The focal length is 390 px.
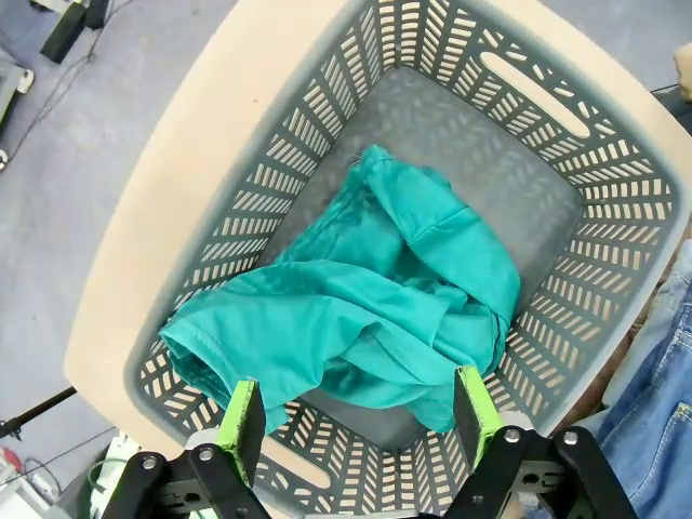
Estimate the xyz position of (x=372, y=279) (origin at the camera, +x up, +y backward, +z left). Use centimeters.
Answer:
(-1.1, -24.6, -1.7)

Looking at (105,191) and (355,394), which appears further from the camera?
(105,191)

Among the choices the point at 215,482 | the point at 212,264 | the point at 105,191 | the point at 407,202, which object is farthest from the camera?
the point at 105,191

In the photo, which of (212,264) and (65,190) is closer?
(212,264)

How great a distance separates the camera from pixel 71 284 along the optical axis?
1323 mm

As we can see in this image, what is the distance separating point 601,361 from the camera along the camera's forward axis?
17.5cm

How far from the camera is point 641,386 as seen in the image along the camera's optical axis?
0.745 feet

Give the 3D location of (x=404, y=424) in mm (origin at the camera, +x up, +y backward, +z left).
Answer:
(-142, -318, -52)

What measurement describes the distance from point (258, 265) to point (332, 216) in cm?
7.7

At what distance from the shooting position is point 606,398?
0.266m

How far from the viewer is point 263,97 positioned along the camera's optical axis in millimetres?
302

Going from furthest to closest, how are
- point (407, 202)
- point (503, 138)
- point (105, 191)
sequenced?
1. point (105, 191)
2. point (503, 138)
3. point (407, 202)

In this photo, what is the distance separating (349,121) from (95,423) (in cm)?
176.8

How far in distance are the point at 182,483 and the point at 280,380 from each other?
14.4cm

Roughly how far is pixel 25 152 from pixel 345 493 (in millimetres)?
1890

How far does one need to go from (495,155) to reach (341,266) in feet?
0.495

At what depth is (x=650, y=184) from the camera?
18.3 cm

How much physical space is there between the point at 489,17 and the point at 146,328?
0.831 feet

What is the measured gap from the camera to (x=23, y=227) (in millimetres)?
1322

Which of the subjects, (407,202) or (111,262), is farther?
(111,262)

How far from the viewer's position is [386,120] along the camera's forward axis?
11.43 inches

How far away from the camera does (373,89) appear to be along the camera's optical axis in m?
0.288

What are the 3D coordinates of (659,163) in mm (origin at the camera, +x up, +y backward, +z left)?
(55, -163, -176)
